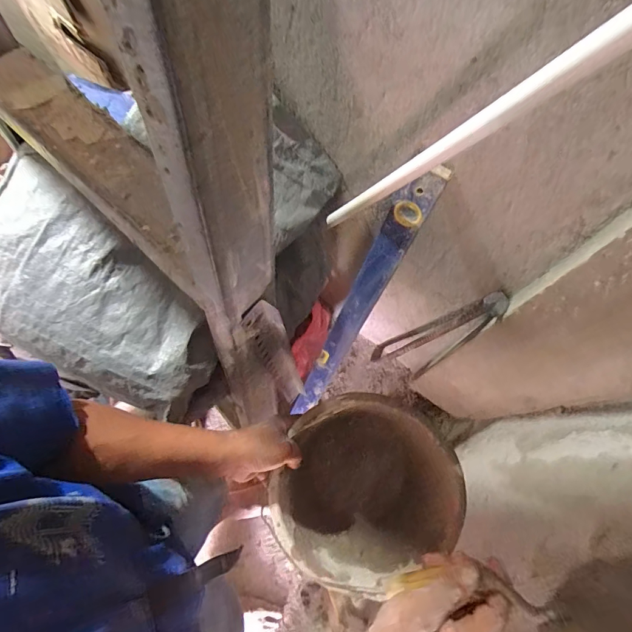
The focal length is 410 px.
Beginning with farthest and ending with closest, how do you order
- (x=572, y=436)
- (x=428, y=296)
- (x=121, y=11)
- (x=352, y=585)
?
(x=428, y=296), (x=572, y=436), (x=352, y=585), (x=121, y=11)

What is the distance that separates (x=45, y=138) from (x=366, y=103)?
36.7cm

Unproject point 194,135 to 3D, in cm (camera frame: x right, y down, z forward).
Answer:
(-6.6, -9.7, 21.9)

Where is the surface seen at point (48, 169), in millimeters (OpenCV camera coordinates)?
(-339, -185, 515)

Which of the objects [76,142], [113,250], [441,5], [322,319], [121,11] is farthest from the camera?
[322,319]

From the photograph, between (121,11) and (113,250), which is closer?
(121,11)

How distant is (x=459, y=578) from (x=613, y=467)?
0.28 meters

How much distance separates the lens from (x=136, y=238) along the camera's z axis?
15.89 inches

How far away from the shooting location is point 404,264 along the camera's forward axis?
30.77 inches

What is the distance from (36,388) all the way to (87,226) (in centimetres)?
19.3

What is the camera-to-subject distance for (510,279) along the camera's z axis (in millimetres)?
602

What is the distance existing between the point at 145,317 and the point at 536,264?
50.7 centimetres

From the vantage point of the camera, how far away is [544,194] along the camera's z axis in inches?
17.47

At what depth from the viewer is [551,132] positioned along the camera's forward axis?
0.38 meters

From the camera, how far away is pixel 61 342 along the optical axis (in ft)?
1.57

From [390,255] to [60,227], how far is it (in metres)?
0.44

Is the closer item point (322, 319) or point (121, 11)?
point (121, 11)

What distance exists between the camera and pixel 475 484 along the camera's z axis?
836 millimetres

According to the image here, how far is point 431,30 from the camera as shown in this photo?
0.38 meters

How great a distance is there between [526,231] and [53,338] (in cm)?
58.8

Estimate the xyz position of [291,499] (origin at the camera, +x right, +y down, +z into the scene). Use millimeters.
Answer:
(-42, 309, 685)

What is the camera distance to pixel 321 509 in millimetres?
674

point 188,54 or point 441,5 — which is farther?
point 441,5
